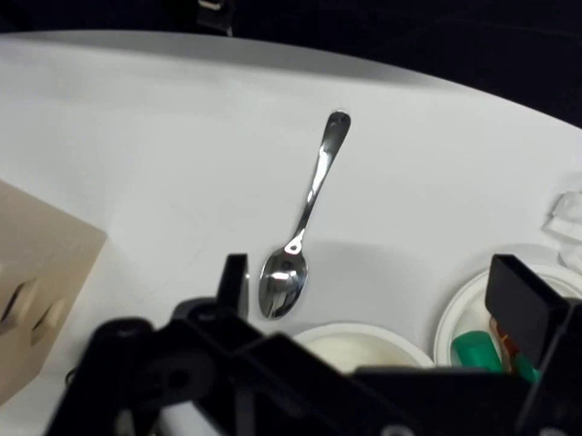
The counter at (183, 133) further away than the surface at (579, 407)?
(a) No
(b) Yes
(b)
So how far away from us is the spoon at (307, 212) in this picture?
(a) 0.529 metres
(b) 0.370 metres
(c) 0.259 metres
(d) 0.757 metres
(b)
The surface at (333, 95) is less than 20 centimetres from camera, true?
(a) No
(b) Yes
(a)
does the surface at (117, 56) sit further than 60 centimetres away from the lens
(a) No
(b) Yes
(a)
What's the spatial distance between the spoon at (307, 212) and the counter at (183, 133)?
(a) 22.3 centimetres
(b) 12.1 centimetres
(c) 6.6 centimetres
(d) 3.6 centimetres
(b)
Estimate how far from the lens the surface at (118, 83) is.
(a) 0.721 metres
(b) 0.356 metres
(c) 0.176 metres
(b)
